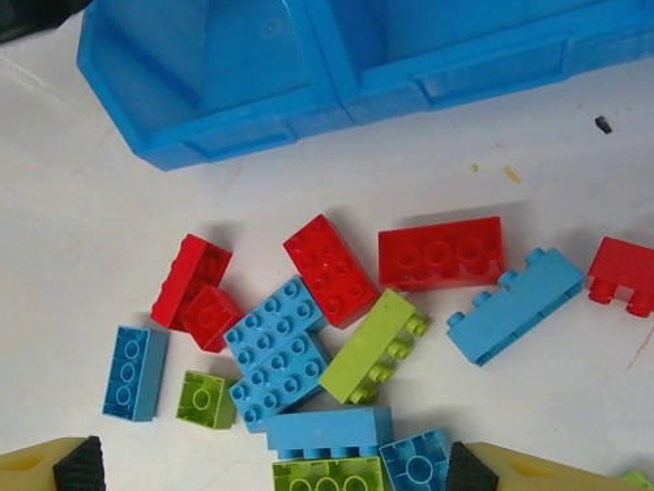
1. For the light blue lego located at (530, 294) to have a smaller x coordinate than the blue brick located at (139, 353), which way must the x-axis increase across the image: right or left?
left
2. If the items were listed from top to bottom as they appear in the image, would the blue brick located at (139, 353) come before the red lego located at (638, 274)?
no
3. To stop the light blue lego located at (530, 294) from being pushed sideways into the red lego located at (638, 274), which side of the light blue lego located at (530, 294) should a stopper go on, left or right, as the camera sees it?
right
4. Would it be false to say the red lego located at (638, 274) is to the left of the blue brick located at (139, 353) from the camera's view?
yes
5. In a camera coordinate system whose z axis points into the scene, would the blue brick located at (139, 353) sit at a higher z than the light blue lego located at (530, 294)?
yes
